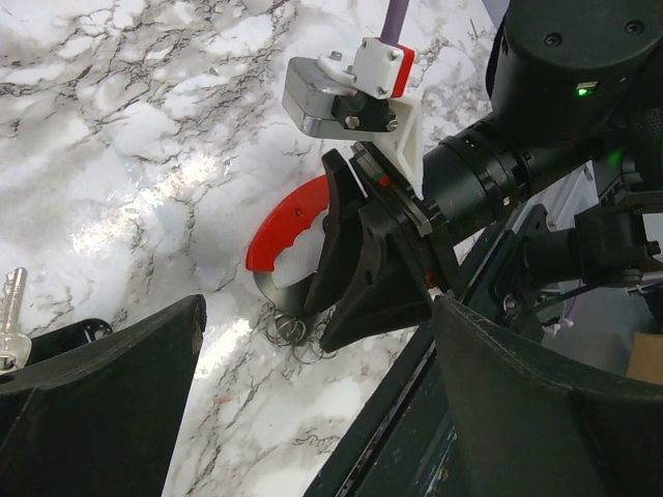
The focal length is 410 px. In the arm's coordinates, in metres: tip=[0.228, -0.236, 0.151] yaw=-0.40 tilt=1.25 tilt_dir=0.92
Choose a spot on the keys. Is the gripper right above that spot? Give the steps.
Keys: pixel (11, 295)
Going straight down, the gripper lands at: (194, 332)
Error right in the picture ≈ -0.095 m
Error up in the picture ≈ 0.013 m
Picture right, in the arm's axes = (cos(yaw), sin(yaw)) = (cos(-0.40), sin(-0.40)) = (0.921, -0.389)
Picture up, in the arm's axes = (-sin(yaw), cos(yaw)) = (0.389, 0.921)
Move = error right · picture right + error up · picture up = -0.095 · (0.921, -0.389) + 0.013 · (0.389, 0.921) = (-0.082, 0.049) m
Target = tip + move = (0.228, -0.236) + (-0.082, 0.049) = (0.146, -0.187) m
Distance to move = √((-0.082)² + 0.049²) = 0.096 m
Lined up (within 0.02 m)? 0.096 ≥ 0.02, so no
